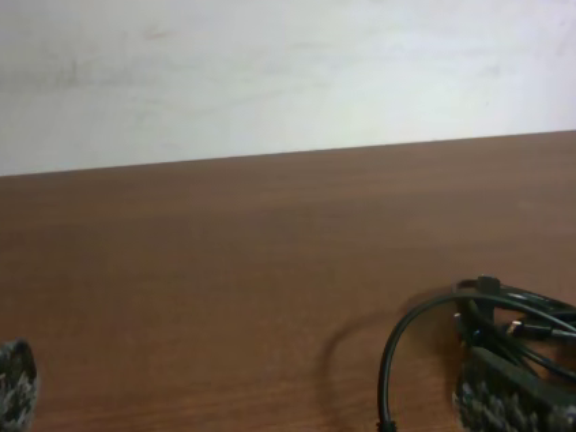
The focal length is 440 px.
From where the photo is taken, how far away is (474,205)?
0.51 meters

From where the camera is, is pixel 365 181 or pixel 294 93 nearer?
pixel 365 181

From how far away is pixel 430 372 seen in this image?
307 millimetres

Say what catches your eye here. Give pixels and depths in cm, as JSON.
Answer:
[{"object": "white wall", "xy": [229, 48], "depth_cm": 55.4}]

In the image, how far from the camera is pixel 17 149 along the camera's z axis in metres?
0.57

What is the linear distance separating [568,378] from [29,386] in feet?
1.01

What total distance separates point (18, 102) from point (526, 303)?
1.958 ft

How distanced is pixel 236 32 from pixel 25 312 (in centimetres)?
39.6

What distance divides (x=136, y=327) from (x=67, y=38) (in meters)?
0.38

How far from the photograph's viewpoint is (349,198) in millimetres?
520

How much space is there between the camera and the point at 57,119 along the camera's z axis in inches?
22.09

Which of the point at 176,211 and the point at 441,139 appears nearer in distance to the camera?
the point at 176,211

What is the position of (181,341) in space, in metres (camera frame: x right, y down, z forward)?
(-0.081, 0.095, 0.330)

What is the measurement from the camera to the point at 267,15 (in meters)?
0.54

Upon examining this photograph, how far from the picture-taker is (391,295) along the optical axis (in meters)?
0.38

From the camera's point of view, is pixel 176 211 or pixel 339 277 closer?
pixel 339 277

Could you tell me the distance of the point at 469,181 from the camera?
554 mm

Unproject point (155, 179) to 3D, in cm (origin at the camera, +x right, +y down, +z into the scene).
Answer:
(-17.4, -4.8, 56.9)
